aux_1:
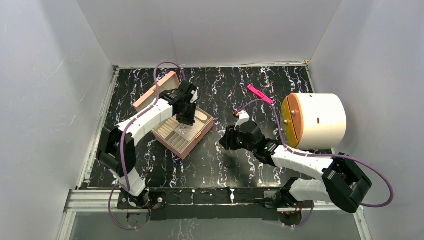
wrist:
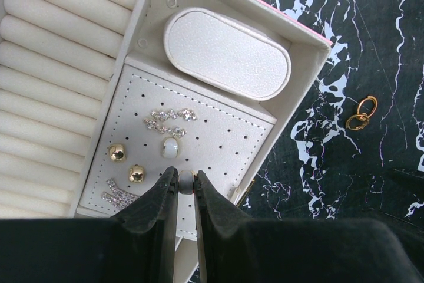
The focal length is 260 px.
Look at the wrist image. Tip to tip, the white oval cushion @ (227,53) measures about 2.8 inches.
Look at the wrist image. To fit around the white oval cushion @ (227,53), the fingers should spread 1.3 inches.
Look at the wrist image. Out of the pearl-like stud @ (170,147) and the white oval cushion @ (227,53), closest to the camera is the white oval cushion.
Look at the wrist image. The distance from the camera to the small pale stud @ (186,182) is 5.4 inches.
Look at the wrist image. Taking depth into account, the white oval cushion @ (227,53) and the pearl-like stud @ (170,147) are 2.5 inches apart.
